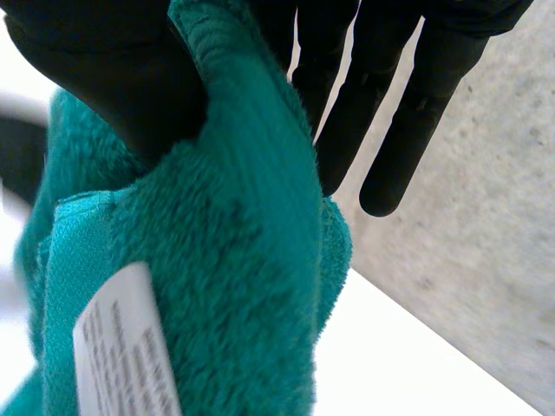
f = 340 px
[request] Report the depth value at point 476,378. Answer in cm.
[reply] Its depth is about 59.9 centimetres.
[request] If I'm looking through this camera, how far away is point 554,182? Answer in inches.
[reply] It's about 21.9 inches away.
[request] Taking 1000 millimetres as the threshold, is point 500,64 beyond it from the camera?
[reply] No
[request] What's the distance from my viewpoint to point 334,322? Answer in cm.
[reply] About 55.7 centimetres.
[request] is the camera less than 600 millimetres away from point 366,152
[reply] No
